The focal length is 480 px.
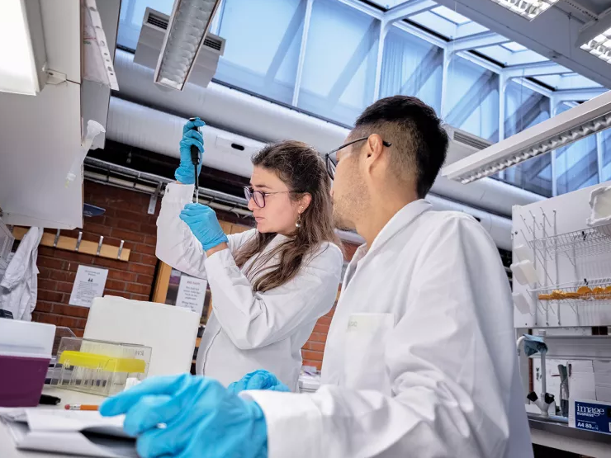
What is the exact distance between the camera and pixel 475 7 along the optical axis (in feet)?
9.21

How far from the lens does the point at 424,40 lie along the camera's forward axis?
5038 millimetres

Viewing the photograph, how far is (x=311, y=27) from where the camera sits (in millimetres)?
4522

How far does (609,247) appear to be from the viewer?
8.46 feet

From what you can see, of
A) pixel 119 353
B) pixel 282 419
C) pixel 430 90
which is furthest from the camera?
pixel 430 90

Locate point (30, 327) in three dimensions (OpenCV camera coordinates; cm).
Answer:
(-60, 21, 103)

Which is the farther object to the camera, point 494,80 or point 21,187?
point 494,80

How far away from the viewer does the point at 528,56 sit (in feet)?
16.8

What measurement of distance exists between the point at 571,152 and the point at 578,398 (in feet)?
14.6

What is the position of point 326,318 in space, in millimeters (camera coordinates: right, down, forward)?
(227, 967, 5174)

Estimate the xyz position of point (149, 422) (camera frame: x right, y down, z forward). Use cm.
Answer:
(-16, 20, 49)

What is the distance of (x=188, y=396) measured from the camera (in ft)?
1.66

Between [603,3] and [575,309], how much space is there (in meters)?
1.78

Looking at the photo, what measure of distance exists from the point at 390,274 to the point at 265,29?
3938 millimetres

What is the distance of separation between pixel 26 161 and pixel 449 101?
4232 millimetres

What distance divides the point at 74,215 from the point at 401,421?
9.96 feet

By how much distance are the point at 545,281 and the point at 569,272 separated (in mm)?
155

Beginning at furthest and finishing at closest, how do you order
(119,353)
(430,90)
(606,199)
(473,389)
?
(430,90)
(606,199)
(119,353)
(473,389)

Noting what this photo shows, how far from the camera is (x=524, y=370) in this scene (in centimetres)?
319

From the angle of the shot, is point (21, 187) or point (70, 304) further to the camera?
point (70, 304)

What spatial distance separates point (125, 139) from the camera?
3624 mm

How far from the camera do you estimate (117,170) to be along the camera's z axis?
3.97 m

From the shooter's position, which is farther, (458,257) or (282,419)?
(458,257)
